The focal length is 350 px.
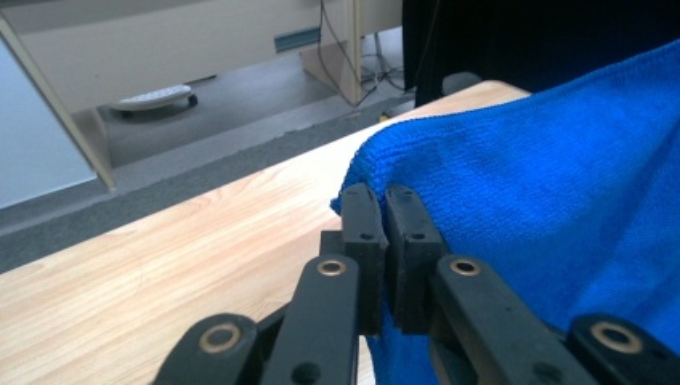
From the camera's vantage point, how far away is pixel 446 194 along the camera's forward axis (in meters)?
0.125

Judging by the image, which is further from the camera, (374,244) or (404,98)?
(404,98)

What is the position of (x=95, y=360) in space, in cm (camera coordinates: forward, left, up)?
(26.9, 19.1, -13.1)

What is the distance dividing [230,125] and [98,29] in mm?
637

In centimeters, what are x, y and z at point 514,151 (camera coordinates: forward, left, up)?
(14.9, -7.4, 1.8)

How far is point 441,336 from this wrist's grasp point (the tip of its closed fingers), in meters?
0.049

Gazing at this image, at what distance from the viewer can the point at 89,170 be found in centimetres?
126.6

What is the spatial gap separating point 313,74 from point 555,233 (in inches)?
77.92

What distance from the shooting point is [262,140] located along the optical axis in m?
1.534

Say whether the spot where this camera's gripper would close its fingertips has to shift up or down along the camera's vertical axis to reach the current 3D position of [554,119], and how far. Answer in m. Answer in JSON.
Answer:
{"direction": "up", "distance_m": 0.043}

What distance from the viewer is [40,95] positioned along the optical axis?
1.069m

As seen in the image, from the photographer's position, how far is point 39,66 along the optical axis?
1.054 meters

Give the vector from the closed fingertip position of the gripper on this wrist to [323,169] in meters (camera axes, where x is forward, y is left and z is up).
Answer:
(0.321, 0.031, 0.037)

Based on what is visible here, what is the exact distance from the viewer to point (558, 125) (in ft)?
0.547

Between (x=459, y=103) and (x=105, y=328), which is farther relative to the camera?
(x=459, y=103)

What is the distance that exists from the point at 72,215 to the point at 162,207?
0.324 m

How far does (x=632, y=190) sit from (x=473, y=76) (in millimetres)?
1730

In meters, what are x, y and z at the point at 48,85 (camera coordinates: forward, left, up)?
(1.081, 0.914, 0.334)

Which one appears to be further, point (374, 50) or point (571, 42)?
point (374, 50)

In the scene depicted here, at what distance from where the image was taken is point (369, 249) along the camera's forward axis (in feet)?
0.258

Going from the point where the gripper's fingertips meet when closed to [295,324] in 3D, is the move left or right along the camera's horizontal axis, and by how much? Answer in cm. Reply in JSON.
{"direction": "left", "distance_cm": 1.7}

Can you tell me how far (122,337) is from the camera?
28.1 cm

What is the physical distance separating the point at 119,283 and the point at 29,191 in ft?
4.059

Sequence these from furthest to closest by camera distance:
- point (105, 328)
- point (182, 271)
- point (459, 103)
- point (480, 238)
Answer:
point (459, 103)
point (182, 271)
point (105, 328)
point (480, 238)

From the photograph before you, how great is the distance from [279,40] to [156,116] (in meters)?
0.789

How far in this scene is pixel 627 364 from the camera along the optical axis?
50 mm

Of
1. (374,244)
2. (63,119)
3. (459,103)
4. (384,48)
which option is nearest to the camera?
(374,244)
